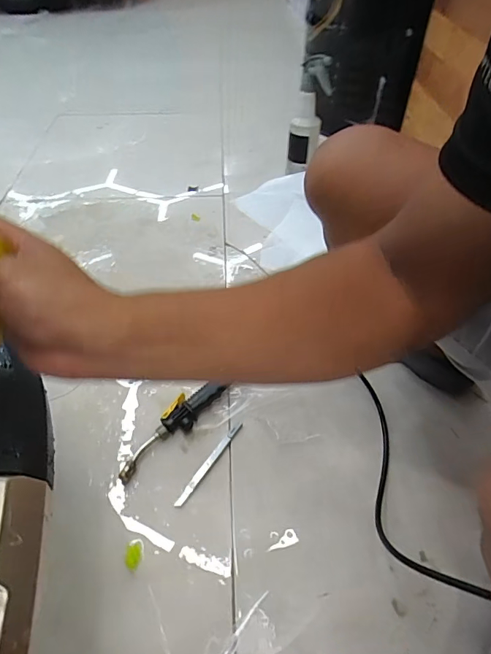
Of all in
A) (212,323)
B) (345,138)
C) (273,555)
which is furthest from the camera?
(273,555)

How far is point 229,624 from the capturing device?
0.51 metres

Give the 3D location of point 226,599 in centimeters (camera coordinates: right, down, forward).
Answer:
(-2.4, 33.3, 52.9)

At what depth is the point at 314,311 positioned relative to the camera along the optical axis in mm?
291

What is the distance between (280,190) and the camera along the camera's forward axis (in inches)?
42.40

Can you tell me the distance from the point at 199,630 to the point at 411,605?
0.25 m

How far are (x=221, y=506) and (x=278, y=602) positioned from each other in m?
0.14

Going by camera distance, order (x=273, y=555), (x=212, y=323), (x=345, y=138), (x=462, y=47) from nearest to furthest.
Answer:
(x=212, y=323)
(x=345, y=138)
(x=273, y=555)
(x=462, y=47)

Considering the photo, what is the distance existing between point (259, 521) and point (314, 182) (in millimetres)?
449

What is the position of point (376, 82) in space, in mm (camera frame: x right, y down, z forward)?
(361, -676, 1187)

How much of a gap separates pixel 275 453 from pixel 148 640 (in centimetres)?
27.8

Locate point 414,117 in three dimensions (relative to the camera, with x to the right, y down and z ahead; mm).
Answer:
(406, -503, 1036)

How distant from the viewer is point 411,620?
0.51m

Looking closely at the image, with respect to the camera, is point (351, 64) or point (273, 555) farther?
point (351, 64)

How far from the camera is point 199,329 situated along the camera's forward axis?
280 millimetres

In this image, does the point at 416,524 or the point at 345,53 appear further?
the point at 345,53

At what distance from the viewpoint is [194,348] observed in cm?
28.2

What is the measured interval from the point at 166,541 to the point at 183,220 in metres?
0.71

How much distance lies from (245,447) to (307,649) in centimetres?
25.7

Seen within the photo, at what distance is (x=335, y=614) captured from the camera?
51.3 centimetres

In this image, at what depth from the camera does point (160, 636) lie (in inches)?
19.70

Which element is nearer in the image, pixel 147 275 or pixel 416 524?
pixel 416 524

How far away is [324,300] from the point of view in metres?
0.29
